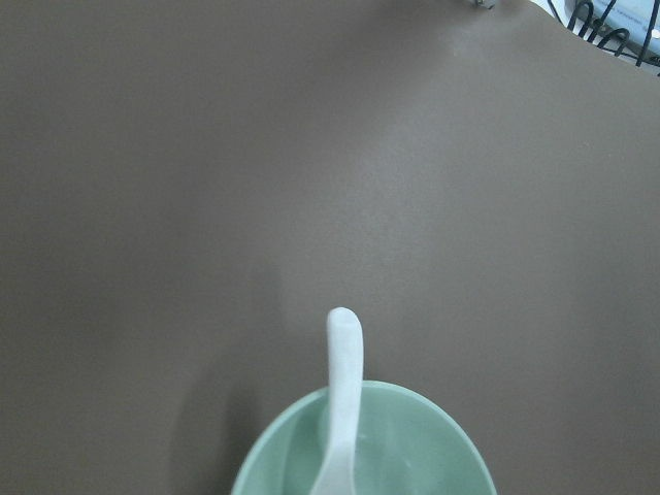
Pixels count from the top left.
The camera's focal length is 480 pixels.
the spot at [20, 94] z-depth (metres) ... 0.282
farther target (the spot at [405, 361], the spot at [463, 37]) ... spot at [463, 37]
camera-to-spot at [556, 463] distance (metres) ... 0.317
how much farther the spot at [287, 291] is than the spot at [163, 373] (metres) ... 0.039
true distance the spot at [556, 463] to the spot at [571, 243] (metres) ... 0.171
